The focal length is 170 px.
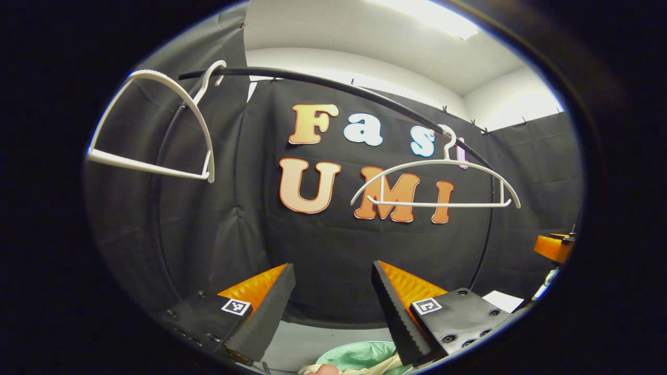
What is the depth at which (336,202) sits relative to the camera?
880mm

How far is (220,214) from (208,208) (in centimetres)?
8.3

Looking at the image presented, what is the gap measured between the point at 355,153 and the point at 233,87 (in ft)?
2.717

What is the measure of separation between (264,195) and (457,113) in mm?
2251

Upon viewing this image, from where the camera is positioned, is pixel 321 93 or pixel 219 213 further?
pixel 321 93

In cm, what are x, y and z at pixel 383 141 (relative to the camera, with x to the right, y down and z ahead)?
(28.5, -30.8, 87.7)

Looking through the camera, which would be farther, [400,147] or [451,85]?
[451,85]

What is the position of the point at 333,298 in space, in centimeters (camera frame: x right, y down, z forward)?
(-0.1, 77.2, 83.1)

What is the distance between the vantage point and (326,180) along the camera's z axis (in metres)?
0.890

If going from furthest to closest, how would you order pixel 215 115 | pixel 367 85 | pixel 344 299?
pixel 367 85 > pixel 344 299 > pixel 215 115

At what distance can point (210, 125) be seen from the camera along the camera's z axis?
1.836 feet

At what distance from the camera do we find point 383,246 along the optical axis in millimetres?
858

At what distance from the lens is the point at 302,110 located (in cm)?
91.8

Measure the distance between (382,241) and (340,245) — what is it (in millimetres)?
236

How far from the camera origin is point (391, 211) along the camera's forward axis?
86.7 cm

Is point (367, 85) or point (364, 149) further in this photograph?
point (367, 85)

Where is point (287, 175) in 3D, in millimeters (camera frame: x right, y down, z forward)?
(-256, -90, 900)

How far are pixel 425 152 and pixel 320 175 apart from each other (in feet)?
2.079

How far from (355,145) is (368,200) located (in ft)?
1.157

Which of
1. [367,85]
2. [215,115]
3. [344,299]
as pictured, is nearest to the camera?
[215,115]

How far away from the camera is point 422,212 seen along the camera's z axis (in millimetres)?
841

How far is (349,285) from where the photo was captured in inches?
32.87

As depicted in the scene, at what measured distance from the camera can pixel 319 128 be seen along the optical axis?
0.909 m
